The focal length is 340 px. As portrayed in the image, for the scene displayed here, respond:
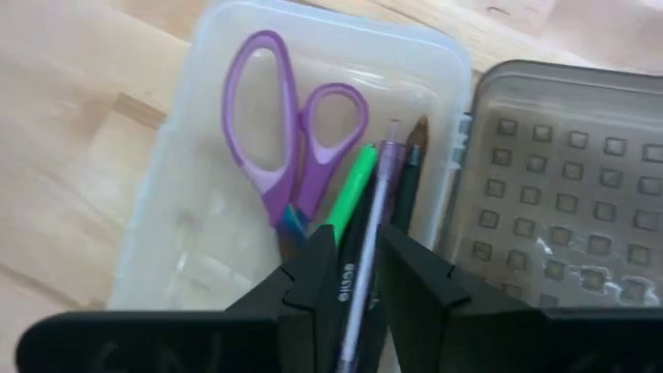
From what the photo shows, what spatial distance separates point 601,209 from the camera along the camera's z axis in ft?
0.571

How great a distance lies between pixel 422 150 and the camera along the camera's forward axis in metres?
0.181

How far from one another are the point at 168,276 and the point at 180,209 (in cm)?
3.7

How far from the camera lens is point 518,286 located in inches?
6.87

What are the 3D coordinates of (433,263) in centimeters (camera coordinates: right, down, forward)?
(2.4, 1.8, 7.8)

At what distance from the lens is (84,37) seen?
0.672ft

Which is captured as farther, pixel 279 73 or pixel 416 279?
pixel 279 73

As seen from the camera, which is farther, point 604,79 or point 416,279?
point 604,79

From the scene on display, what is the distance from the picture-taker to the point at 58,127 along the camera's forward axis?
0.199 meters

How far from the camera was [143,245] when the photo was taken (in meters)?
0.189

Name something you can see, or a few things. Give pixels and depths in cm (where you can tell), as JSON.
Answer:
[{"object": "dark pencil", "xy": [411, 171], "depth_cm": 17.6}, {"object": "green pen", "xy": [352, 197], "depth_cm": 17.3}, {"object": "clear pen", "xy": [378, 208]}]

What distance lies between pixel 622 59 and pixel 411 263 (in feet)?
0.671

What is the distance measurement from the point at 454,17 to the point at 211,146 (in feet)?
0.522

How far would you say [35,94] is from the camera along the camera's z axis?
7.96 inches

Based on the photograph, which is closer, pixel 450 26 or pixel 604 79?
pixel 604 79

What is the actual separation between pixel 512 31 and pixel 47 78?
0.912ft

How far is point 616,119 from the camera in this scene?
6.99 inches

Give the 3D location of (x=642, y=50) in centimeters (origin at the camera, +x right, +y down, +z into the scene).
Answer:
(17.8, -7.6, 18.9)
